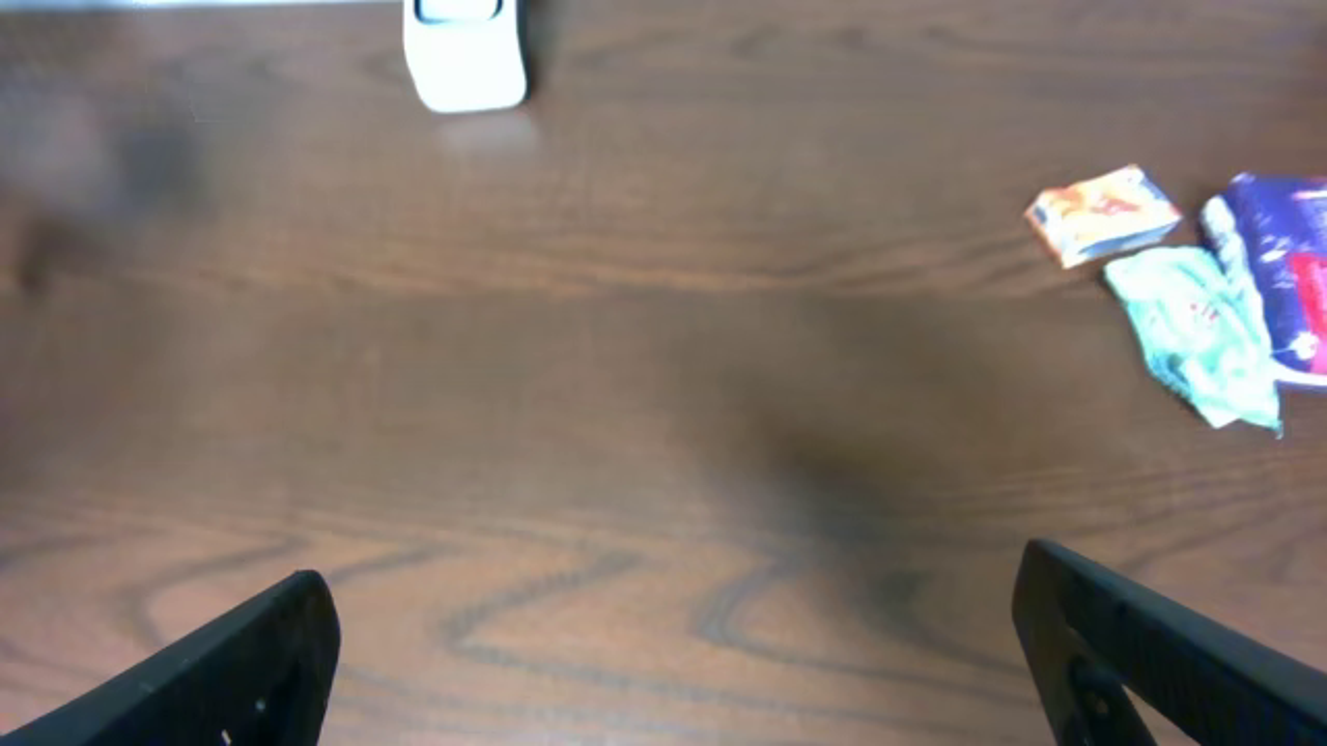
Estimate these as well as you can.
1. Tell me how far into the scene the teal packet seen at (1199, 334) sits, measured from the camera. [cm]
38.1
